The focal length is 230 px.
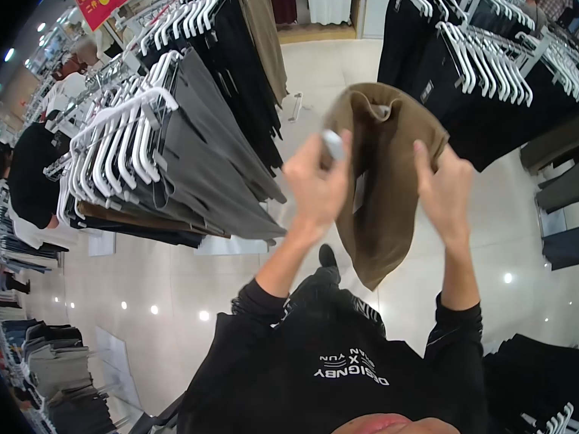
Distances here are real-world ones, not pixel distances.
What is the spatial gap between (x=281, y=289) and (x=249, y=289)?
70 millimetres

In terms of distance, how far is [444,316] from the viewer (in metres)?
0.331

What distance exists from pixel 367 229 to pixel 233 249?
131.1 cm

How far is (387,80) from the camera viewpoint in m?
1.224

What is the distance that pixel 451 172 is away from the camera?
208 millimetres

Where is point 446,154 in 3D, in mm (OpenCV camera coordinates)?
(180, -75, 217)

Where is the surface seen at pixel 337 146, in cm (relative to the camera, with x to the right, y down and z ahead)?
(4.9, -7.5, 23.4)

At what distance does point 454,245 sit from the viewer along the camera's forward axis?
9.32 inches

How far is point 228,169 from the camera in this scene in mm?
749

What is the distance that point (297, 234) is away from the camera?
319mm

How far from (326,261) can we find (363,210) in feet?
3.575

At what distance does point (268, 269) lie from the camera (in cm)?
35.5

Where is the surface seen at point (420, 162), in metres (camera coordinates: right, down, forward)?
(0.160, -0.070, 0.250)

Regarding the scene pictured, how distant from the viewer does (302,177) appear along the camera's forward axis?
0.267 m

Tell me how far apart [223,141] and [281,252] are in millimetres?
536

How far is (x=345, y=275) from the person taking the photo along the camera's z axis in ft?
5.069
